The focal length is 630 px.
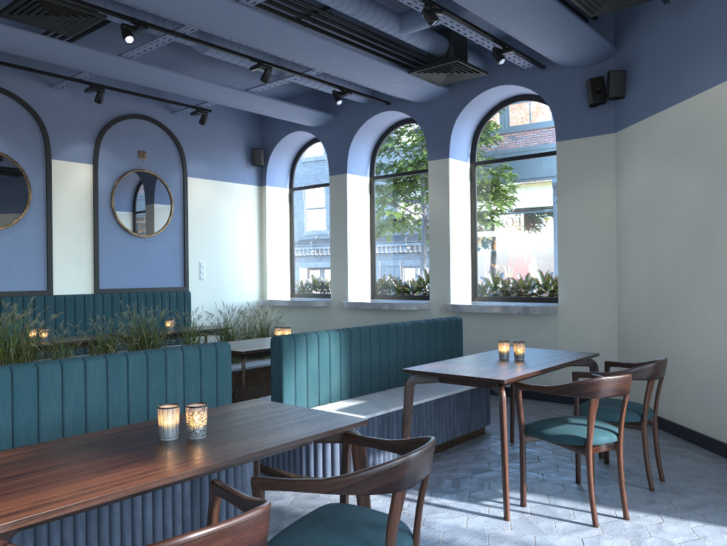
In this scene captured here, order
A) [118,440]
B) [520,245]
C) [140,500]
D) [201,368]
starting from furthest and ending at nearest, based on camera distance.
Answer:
1. [520,245]
2. [201,368]
3. [140,500]
4. [118,440]

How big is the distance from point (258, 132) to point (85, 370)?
22.5 ft

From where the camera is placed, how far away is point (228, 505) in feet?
10.5

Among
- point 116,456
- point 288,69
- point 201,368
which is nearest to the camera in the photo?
point 116,456

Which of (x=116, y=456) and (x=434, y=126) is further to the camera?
(x=434, y=126)

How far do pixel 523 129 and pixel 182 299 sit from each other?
479 cm

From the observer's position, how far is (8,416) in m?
2.77

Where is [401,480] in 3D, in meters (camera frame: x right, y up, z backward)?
(0.12, -0.63, -1.91)

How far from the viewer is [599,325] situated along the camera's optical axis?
6.20m

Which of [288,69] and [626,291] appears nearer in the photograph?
[626,291]

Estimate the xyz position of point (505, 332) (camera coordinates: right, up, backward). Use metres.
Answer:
(1.55, -0.65, -6.86)

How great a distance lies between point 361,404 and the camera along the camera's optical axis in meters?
4.30

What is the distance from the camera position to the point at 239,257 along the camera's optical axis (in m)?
9.13

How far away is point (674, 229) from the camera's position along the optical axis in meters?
5.12

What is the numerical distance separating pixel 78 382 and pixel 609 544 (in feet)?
8.84

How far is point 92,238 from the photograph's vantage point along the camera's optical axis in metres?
7.45

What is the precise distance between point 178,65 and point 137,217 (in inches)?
76.3

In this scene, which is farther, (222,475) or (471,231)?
(471,231)

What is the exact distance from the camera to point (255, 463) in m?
2.94

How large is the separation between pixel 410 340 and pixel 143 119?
495cm

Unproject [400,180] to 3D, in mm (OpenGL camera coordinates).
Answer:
(497, 1225, -8388)

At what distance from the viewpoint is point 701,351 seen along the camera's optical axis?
4782mm

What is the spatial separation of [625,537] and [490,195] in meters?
4.91
